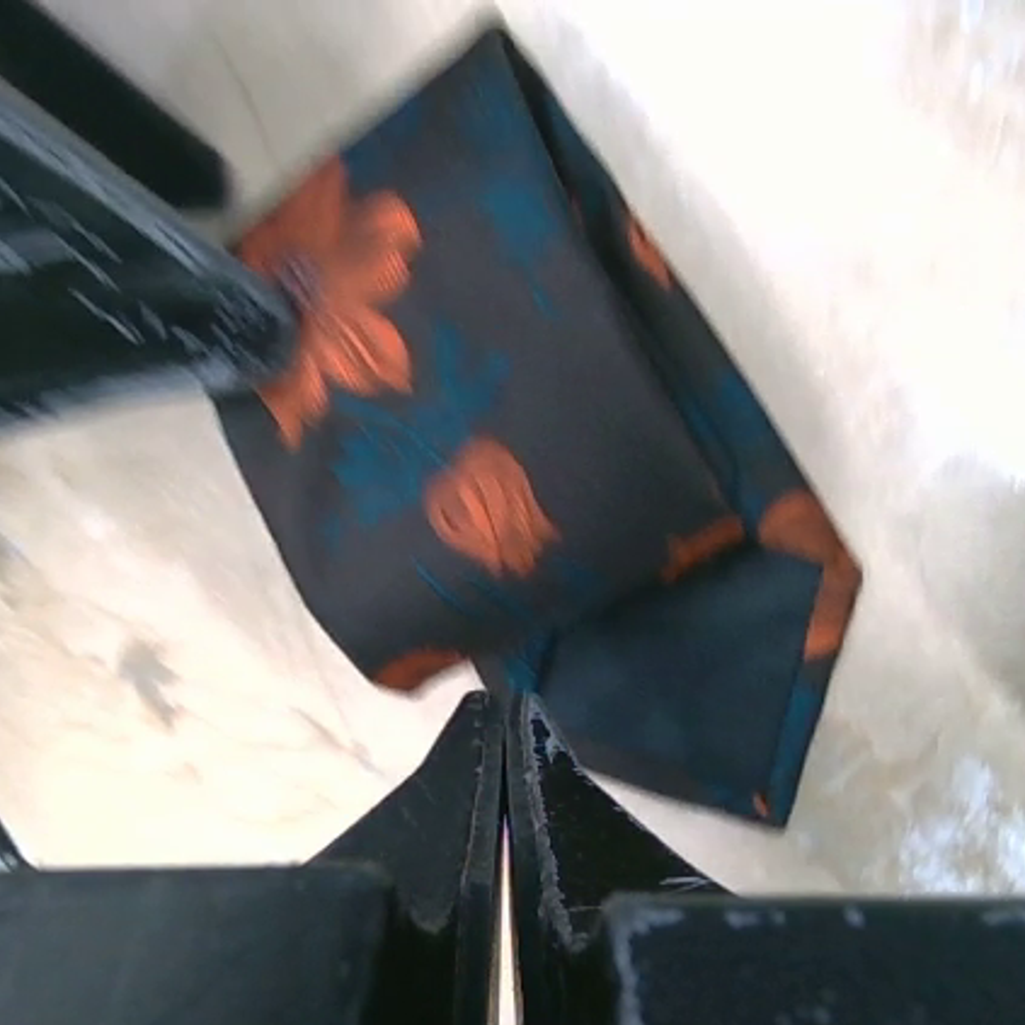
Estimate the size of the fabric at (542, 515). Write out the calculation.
Real size ≈ 14.2 cm
Opposite edges: (313, 172), (741, 813)
Size in the image = sqrt((741 - 313)^2 + (813 - 172)^2) = 771 px
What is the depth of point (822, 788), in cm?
19.1
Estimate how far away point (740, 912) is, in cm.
3.3
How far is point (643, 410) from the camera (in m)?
0.139
